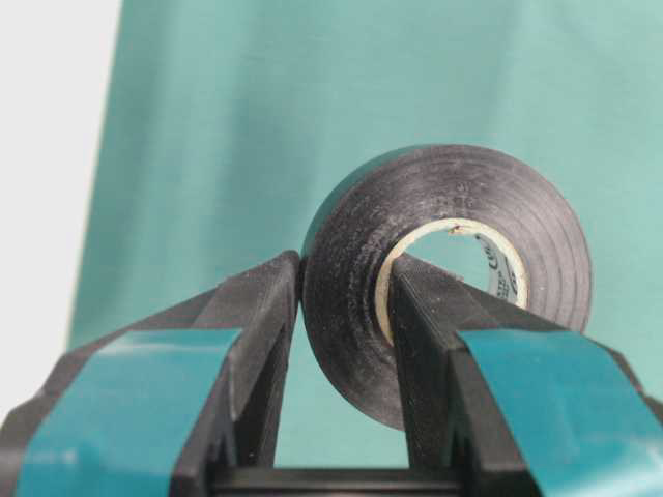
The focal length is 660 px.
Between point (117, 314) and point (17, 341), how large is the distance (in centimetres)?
3.3

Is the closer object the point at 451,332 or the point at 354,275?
the point at 451,332

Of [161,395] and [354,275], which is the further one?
[354,275]

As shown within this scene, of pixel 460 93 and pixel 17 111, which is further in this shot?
pixel 460 93

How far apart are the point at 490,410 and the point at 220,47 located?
0.611ft

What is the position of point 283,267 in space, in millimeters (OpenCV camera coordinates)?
(-8, 5, 141)

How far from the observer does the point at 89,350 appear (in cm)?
9.7

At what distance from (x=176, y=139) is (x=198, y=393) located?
158mm

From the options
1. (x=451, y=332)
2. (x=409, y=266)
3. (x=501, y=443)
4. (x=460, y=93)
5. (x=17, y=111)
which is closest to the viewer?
(x=501, y=443)

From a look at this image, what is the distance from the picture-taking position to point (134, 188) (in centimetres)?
22.7

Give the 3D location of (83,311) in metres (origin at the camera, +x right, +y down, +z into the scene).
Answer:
(-0.082, 0.023, 0.228)

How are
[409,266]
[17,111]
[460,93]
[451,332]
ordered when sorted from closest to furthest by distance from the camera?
[451,332] < [409,266] < [17,111] < [460,93]

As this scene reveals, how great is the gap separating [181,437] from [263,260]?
0.16 meters

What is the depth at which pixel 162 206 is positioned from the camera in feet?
0.75

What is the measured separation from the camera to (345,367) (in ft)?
0.47

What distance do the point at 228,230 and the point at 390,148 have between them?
0.218 ft

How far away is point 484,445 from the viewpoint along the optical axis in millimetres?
69

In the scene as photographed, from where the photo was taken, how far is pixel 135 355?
95mm

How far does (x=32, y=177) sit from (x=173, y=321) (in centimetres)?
13.0

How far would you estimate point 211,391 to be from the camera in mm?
85

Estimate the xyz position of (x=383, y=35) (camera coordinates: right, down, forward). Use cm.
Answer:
(2.3, -7.6, 24.0)

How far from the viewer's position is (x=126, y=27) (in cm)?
22.2

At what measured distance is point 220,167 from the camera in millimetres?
233
